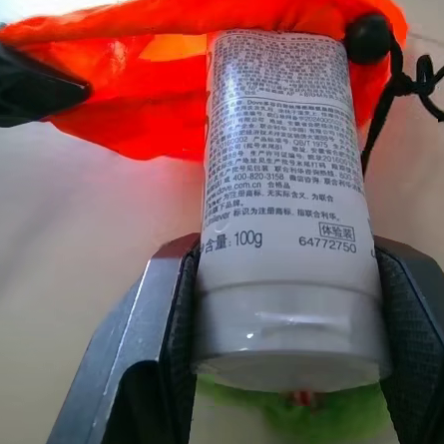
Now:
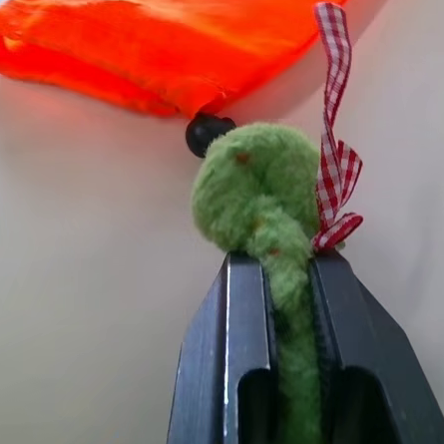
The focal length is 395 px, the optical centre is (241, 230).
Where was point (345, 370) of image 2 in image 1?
on the gripper
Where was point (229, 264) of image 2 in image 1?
on the gripper
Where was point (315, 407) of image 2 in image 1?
on the gripper
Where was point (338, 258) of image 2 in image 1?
on the gripper
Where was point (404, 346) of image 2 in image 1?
on the gripper
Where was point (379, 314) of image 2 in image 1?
on the gripper
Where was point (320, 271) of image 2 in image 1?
on the gripper
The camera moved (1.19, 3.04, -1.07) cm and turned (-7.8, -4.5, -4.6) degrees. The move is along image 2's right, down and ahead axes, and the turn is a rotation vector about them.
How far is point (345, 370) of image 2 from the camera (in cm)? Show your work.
Match in image 1: it moves with the camera, so can't triangulate
Depth ≈ 5.6 cm
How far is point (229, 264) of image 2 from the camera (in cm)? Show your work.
Match in image 1: it moves with the camera, so can't triangulate
Depth ≈ 7.6 cm
